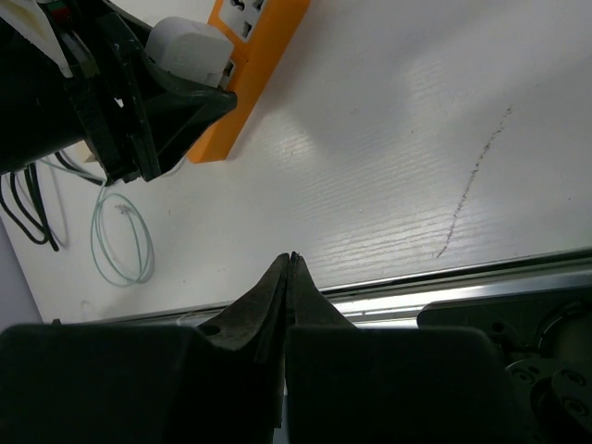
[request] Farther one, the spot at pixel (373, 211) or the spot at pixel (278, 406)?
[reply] The more distant is the spot at pixel (373, 211).
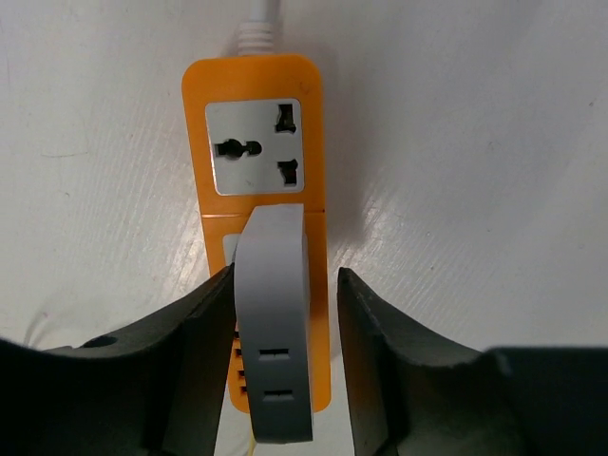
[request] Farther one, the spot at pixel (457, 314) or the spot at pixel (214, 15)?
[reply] The more distant is the spot at pixel (457, 314).
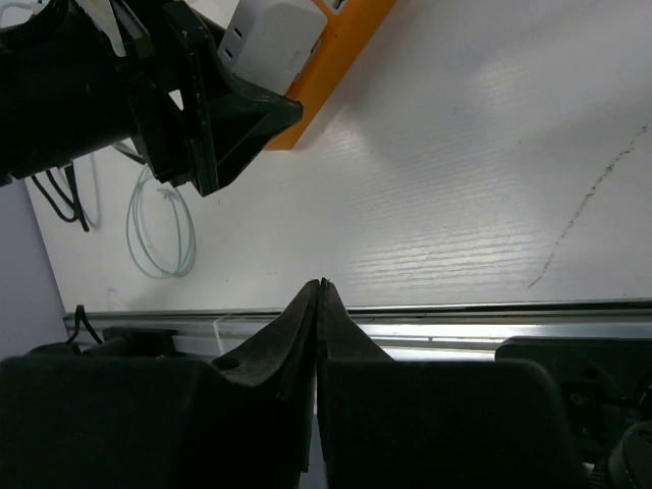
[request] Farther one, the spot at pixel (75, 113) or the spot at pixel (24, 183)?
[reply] The more distant is the spot at pixel (24, 183).
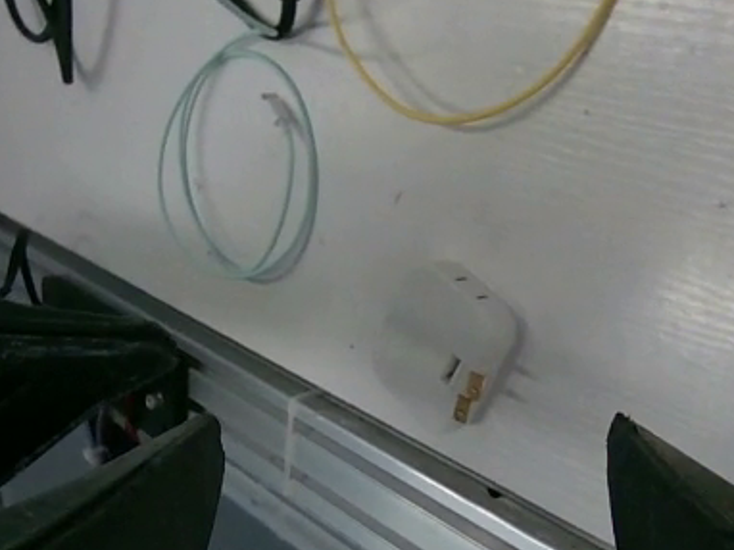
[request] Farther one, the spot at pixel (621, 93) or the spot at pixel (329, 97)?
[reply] The more distant is the spot at pixel (329, 97).
